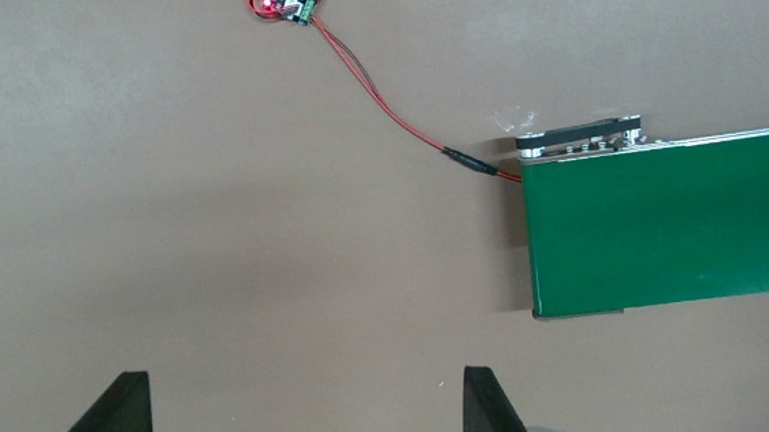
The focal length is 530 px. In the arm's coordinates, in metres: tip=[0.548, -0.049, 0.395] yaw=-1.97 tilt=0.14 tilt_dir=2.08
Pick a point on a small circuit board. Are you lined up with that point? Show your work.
Small circuit board: pixel (286, 2)
Where the gripper would land: (366, 164)
Offset right in the picture ≈ -0.077 m
Offset up in the picture ≈ 0.166 m
Picture right, in the arm's axes = (cos(yaw), sin(yaw)) = (cos(-1.97), sin(-1.97)) = (-0.389, -0.921)
Picture up, in the arm's axes = (-sin(yaw), cos(yaw)) = (0.921, -0.389)
Move = offset right * picture right + offset up * picture up = -0.077 * (-0.389, -0.921) + 0.166 * (0.921, -0.389) = (0.183, 0.006) m
Goal = tip + move = (0.548, -0.049) + (0.183, 0.006) = (0.731, -0.043) m
Distance to move = sqrt(0.183^2 + 0.006^2) = 0.183 m
Lined up (within 0.02 m)? 0.183 >= 0.02, so no
